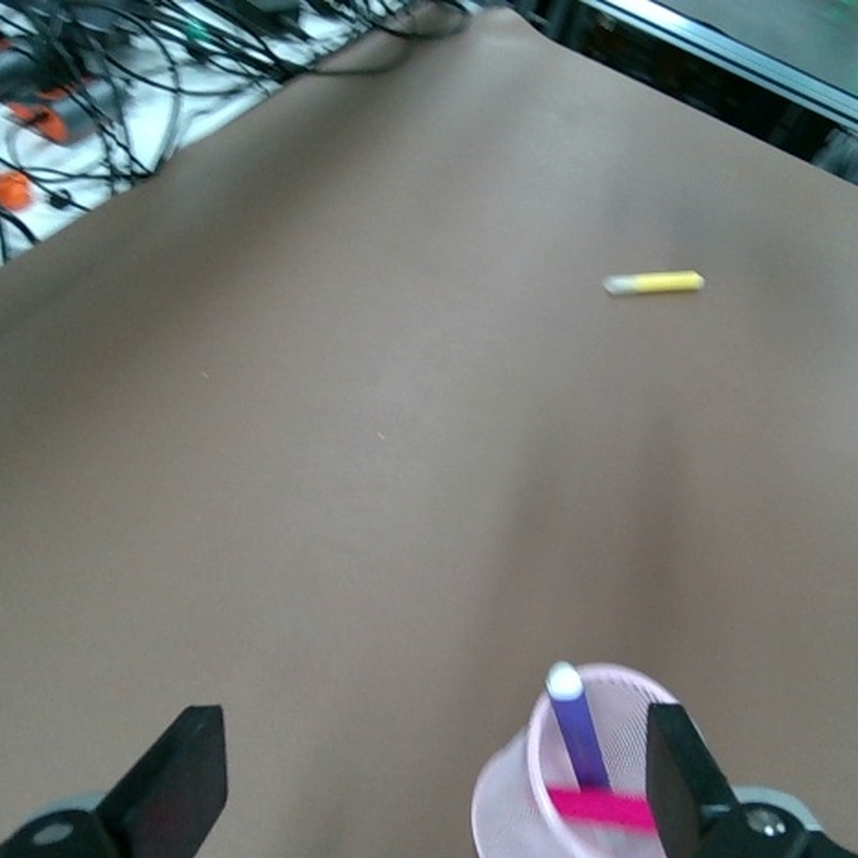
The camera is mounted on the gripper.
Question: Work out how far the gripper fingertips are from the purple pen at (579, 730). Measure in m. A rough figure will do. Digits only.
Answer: 0.18

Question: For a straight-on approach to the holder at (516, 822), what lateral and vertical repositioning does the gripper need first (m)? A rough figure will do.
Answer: right by 0.03; down by 0.12

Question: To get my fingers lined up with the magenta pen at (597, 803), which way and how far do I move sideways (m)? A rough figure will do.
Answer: right by 0.06

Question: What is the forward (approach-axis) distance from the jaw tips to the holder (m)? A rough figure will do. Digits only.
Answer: 0.15

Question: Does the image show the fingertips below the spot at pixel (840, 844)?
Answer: no

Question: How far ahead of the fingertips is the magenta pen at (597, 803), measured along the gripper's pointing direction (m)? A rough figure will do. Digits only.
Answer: 0.15

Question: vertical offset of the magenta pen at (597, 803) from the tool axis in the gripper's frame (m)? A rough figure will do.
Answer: down by 0.11

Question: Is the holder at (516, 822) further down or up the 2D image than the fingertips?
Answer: down

